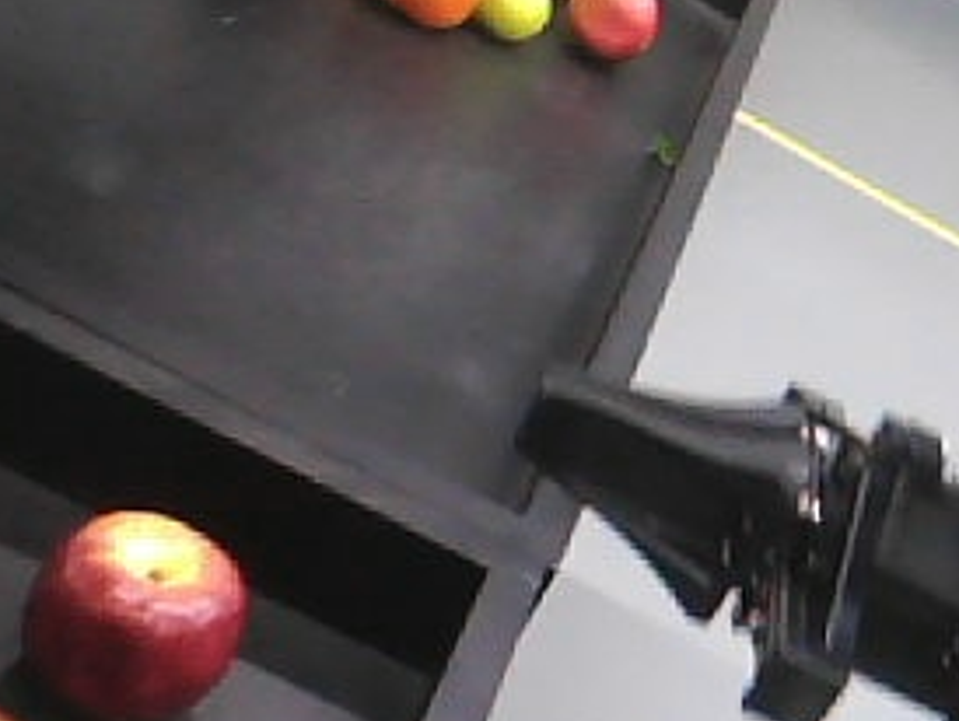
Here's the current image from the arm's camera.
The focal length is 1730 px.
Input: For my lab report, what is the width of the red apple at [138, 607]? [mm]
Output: 81 millimeters.
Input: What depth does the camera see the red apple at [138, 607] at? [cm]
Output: 64.7 centimeters.
